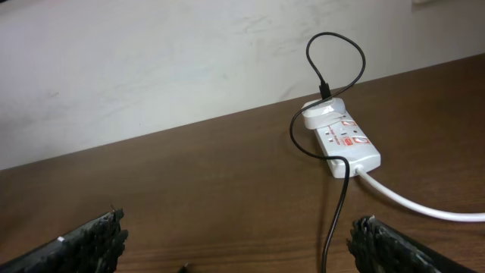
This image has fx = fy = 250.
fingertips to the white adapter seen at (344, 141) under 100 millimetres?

no

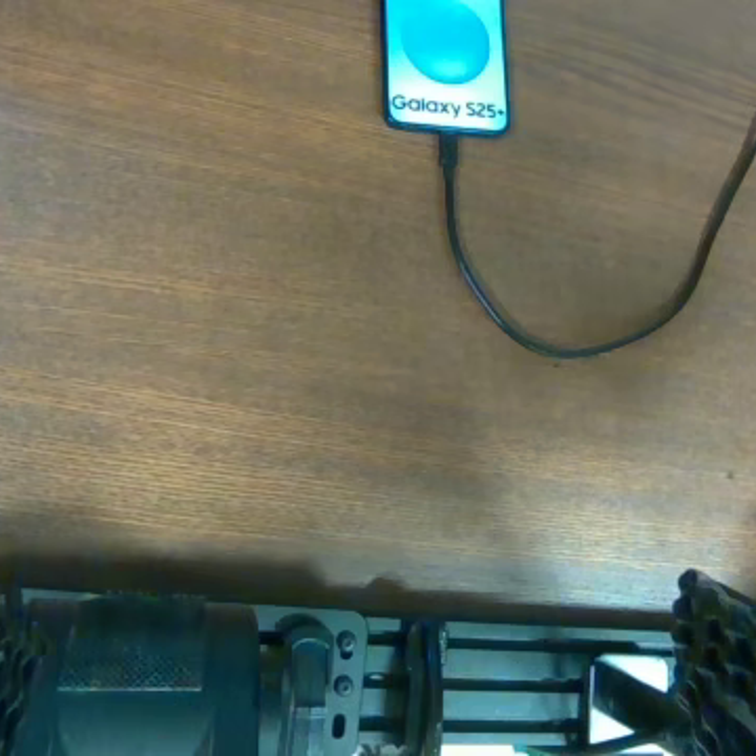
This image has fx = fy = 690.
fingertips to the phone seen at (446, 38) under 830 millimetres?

yes

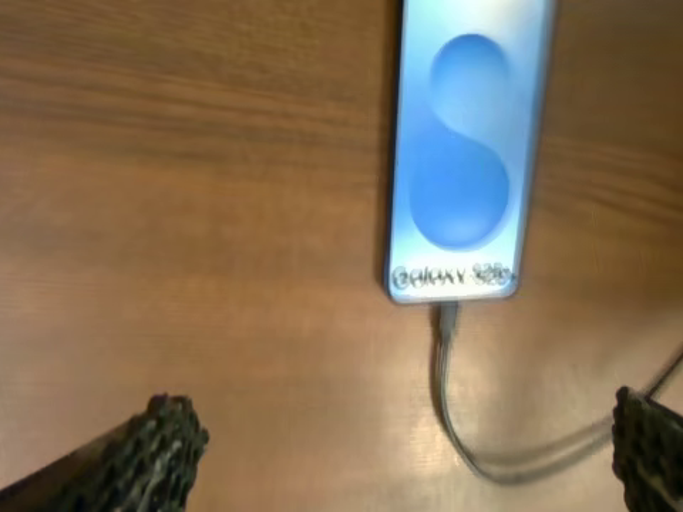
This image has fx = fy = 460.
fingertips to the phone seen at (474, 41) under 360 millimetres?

yes

